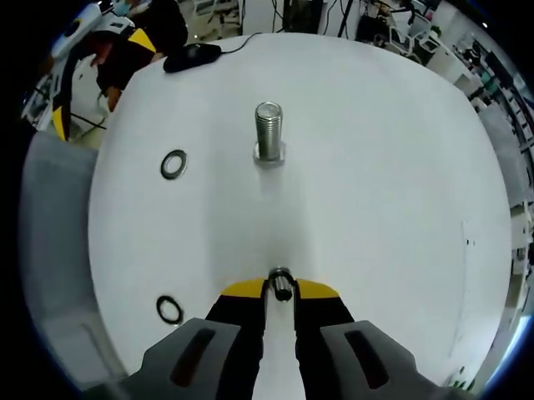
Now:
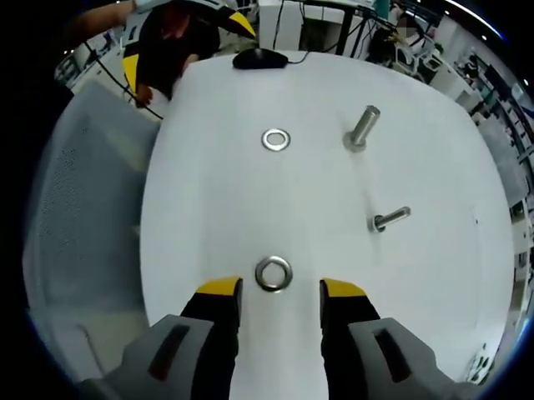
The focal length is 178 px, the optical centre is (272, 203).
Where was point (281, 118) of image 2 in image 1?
[186, 134]
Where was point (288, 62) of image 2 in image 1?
[221, 53]
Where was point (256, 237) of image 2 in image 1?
[153, 276]
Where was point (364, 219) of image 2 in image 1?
[266, 267]
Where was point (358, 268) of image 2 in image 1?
hidden
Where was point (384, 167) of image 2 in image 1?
[315, 188]
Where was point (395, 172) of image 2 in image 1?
[336, 194]
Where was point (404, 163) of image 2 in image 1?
[355, 177]
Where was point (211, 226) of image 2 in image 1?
[124, 261]
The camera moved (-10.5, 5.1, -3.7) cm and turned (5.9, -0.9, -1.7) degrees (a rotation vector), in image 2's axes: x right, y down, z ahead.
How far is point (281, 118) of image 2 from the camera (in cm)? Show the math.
Same point in image 1: (186, 134)
Lens distortion: too large to triangulate
Estimated depth: about 22.1 cm
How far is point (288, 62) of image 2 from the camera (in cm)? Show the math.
Same point in image 1: (221, 53)
Lens distortion: too large to triangulate
Estimated depth: about 27.3 cm
